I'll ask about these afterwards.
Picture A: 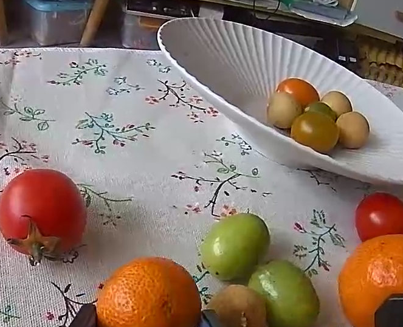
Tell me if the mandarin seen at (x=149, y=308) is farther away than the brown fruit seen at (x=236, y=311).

no

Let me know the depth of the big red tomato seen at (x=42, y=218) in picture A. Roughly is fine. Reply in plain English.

About 169 mm from the camera.

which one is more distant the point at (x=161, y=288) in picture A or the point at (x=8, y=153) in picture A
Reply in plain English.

The point at (x=8, y=153) in picture A lies farther out.

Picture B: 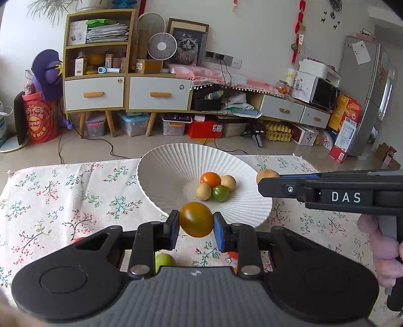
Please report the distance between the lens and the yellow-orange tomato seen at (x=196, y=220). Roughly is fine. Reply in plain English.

Depth: 148 mm.

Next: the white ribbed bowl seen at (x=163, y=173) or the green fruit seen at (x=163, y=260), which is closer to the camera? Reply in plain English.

The closer one is the green fruit.

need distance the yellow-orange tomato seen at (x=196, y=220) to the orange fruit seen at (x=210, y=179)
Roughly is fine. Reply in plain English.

Best guess: 153 mm.

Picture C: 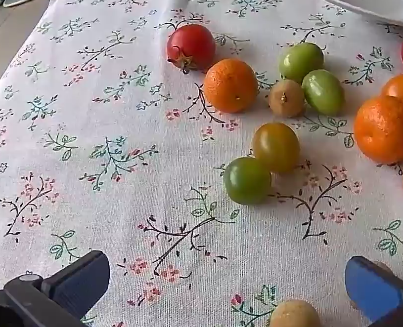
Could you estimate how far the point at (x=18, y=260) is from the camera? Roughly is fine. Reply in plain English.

It's 216 mm away.

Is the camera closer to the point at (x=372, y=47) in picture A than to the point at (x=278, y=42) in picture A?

no

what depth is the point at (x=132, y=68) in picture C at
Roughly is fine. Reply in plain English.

Its depth is about 308 mm.

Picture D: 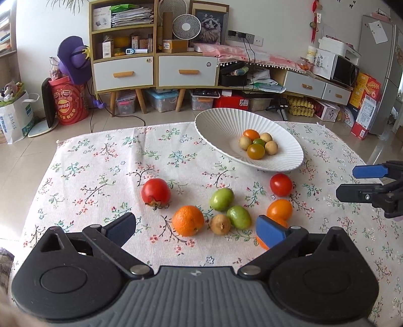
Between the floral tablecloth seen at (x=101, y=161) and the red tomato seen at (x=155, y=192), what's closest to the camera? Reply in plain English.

The red tomato, by the look of it.

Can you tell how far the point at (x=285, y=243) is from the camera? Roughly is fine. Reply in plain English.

The camera is 76 mm from the point at (x=285, y=243).

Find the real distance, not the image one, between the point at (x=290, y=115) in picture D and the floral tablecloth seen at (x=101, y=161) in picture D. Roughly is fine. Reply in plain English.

Around 1465 mm.

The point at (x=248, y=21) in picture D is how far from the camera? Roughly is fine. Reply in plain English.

It's 1027 mm away.

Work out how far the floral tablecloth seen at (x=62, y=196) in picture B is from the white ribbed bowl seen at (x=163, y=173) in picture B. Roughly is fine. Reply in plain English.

Estimated: 175 mm.

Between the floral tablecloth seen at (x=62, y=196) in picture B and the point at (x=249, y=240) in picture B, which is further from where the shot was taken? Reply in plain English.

I'd go with the floral tablecloth seen at (x=62, y=196) in picture B.

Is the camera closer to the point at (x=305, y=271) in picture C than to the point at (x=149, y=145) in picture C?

yes

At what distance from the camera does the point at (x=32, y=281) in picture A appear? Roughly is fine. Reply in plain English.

Looks like 173 mm.

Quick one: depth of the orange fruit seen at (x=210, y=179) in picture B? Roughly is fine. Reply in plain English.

I'd estimate 297 mm.

